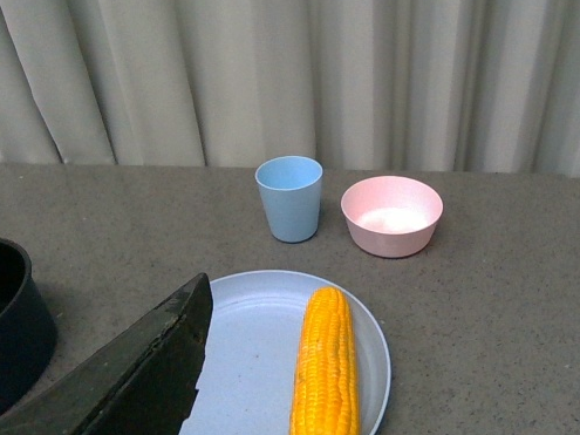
Give the lateral move that would center the gripper on the cob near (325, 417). Left: 2.9cm.
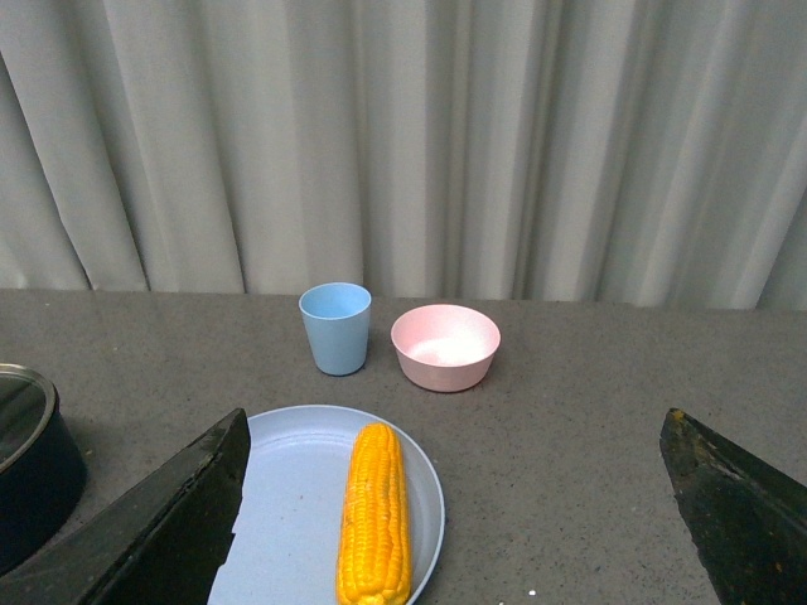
Give the lateral move that would center the gripper on the cob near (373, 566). Left: 2.7cm.
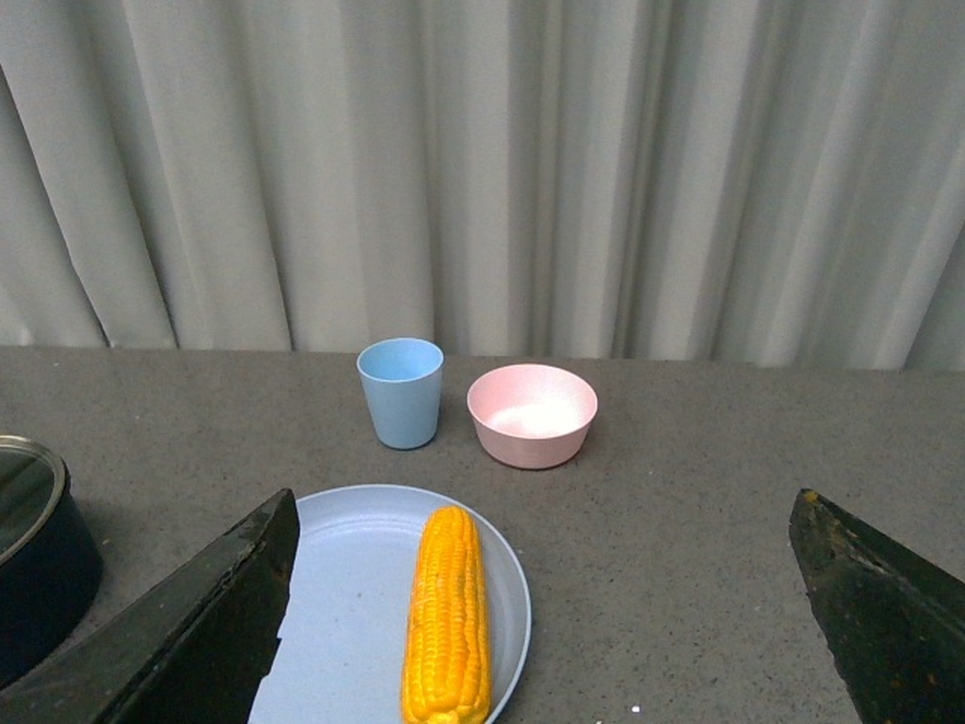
Give the lateral move that would center the gripper on the cob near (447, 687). Left: 2.7cm.
